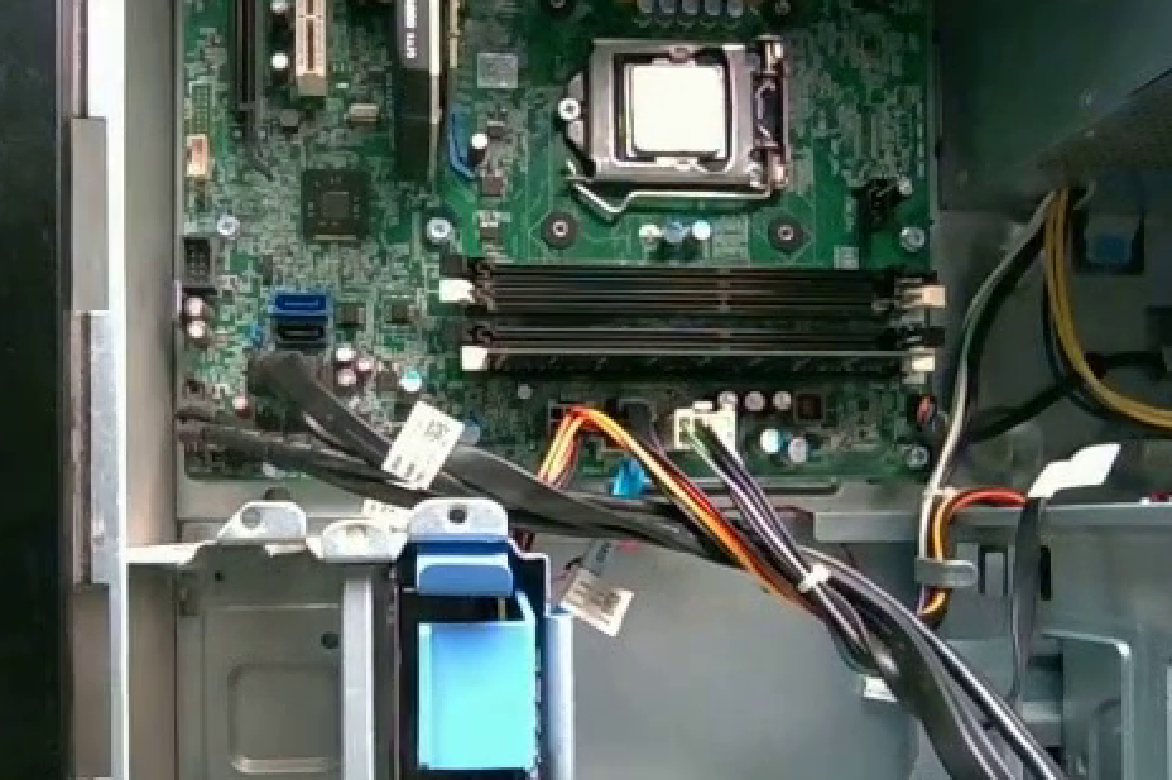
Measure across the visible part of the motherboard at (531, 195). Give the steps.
True size ≈ 24.2 cm
Endpoints: (185, 195), (928, 195)
Size in the image = 928 - 185 = 743 px
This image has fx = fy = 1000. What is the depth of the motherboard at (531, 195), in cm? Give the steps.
Depth = focal length · true size / size in the image = 1000 · 24.2 / 743 = 32.6 cm
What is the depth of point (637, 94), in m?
0.318
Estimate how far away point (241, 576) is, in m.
0.326
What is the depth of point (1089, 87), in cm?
26.7
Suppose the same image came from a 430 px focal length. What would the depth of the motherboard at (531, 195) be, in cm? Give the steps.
Depth = focal length · true size / size in the image = 430 · 24.2 / 743 = 14.0 cm
